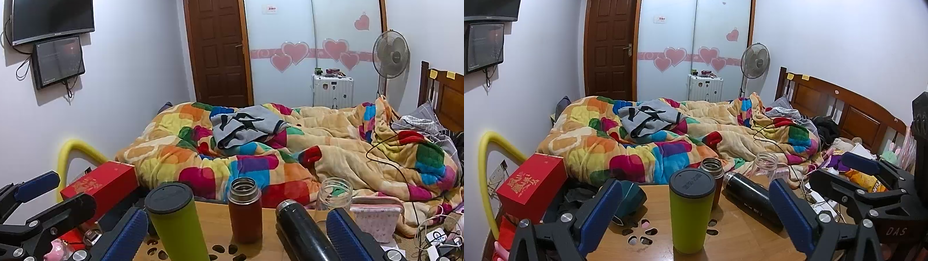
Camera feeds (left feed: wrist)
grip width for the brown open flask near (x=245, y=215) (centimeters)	6
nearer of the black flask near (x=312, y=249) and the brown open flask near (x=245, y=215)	black flask
